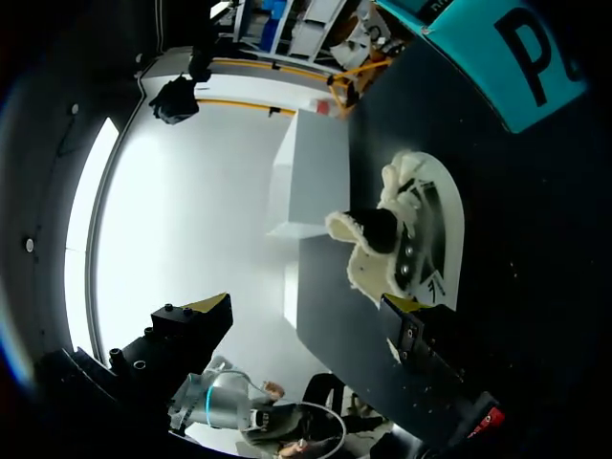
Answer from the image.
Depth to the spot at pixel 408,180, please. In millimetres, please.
204 millimetres.
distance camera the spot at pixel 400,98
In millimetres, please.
285 millimetres.
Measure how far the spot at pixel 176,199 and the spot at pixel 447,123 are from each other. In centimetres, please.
179.6 centimetres.
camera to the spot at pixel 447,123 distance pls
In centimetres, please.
19.7 centimetres.
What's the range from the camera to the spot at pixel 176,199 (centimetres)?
144.3 centimetres.
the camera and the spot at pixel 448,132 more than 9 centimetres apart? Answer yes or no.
Yes.
